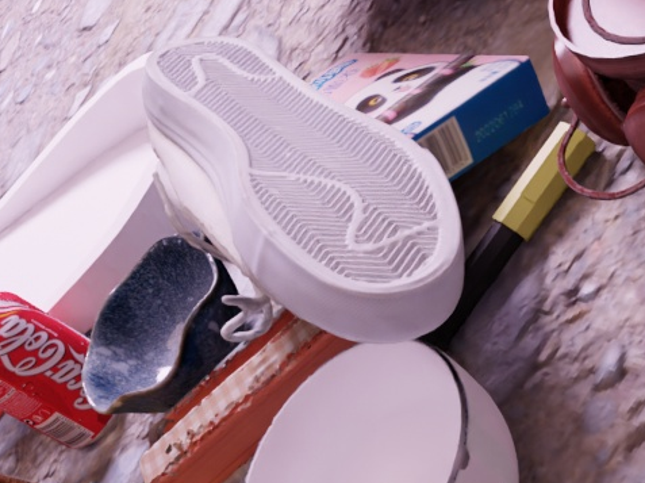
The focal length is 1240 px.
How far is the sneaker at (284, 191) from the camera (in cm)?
54.2
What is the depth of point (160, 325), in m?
0.650
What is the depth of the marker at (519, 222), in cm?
53.3
